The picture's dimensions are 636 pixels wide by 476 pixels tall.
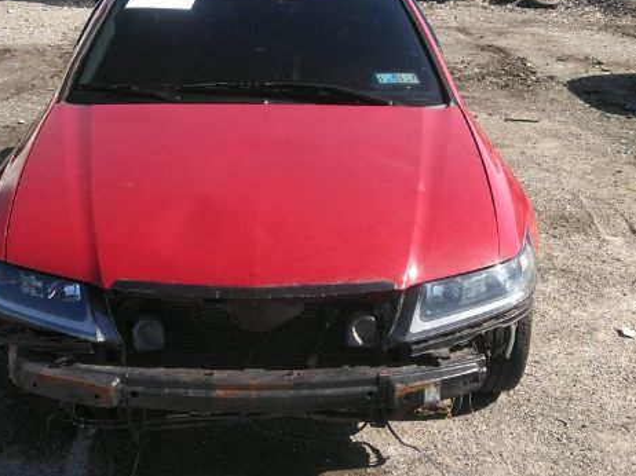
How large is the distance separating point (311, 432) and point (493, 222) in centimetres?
105

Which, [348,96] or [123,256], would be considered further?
[348,96]

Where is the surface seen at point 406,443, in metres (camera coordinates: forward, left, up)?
(3.17, -0.35, -0.82)

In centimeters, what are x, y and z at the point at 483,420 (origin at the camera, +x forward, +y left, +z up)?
(336, -69, -77)

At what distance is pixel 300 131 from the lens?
3.11m

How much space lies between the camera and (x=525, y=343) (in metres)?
2.86

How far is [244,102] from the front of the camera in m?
3.33

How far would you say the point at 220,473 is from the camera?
115 inches

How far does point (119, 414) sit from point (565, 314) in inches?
105

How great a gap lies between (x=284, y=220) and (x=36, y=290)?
83 cm

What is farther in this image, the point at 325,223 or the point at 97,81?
the point at 97,81

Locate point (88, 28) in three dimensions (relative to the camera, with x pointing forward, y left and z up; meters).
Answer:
(3.82, 1.14, 1.04)

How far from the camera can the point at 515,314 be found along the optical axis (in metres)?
2.64

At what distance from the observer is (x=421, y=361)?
8.20 ft

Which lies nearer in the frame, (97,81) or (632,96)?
(97,81)

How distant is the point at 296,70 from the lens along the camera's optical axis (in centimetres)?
352

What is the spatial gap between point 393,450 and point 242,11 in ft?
7.05

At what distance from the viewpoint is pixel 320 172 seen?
2.83 meters

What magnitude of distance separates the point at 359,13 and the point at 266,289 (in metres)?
1.96

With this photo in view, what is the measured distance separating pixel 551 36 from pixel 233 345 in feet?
43.4

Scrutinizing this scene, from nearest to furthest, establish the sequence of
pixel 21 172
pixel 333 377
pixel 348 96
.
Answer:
1. pixel 333 377
2. pixel 21 172
3. pixel 348 96

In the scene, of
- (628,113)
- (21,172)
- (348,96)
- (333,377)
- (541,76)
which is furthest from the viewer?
(541,76)

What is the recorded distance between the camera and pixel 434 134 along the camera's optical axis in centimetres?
319
